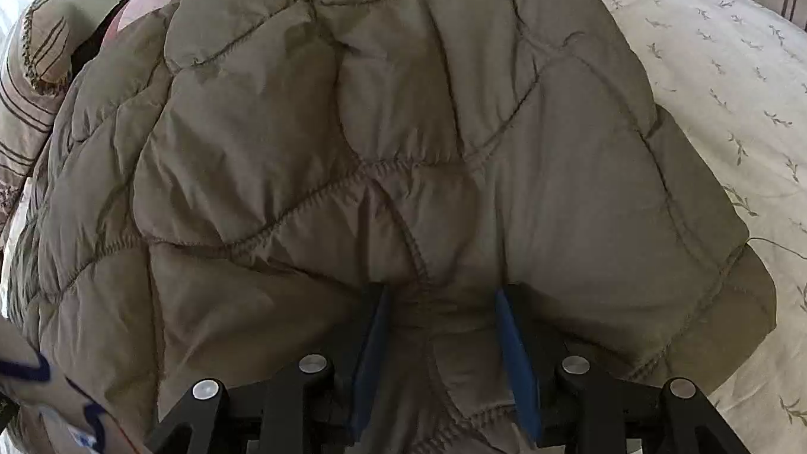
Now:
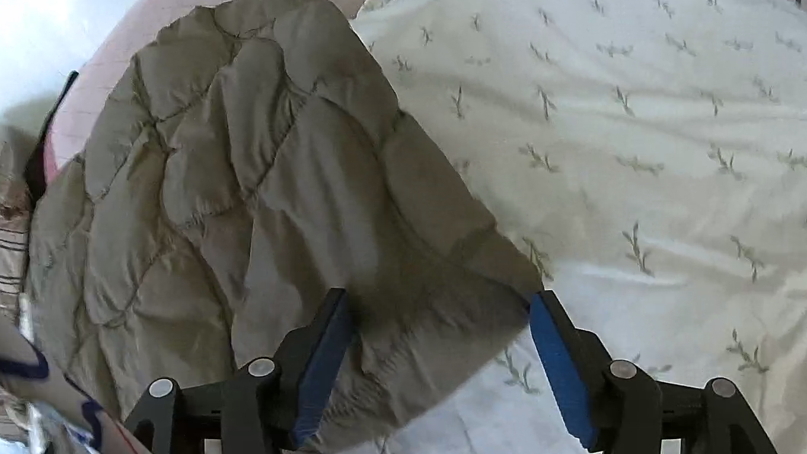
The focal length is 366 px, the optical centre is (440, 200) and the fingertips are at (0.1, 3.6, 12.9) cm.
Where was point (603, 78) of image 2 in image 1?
[772, 142]
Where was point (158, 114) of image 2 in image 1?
out of view
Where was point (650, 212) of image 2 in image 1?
out of view
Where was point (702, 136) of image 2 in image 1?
out of view
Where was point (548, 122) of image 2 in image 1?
[738, 168]
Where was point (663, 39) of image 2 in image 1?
out of view
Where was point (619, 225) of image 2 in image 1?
[796, 278]
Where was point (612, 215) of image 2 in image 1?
[792, 267]
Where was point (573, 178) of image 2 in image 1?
[766, 227]
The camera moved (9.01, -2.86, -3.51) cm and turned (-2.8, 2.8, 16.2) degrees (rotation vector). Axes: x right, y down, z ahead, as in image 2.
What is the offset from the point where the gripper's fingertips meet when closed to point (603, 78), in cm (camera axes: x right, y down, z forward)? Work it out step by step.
In image 1: (772, 142)
Lens distortion: too large to triangulate
Depth ≈ 20.4 cm
Right of the camera ≈ 10.3 cm
Down from the camera ≈ -7.7 cm
Offset = (right, down, depth) - fingertips = (10.3, -7.7, 20.4) - (0.1, 3.6, 12.9) = (10.2, -11.3, 7.5) cm
Between the fingers? no
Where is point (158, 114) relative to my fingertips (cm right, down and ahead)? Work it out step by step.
In image 1: out of view, so can't triangulate
Depth ≈ 17.3 cm
Right of the camera ≈ -17.6 cm
Down from the camera ≈ -5.4 cm
Offset = (right, down, depth) - fingertips = (-17.6, -5.4, 17.3) - (0.1, 3.6, 12.9) = (-17.7, -9.0, 4.4) cm
Between the fingers? no
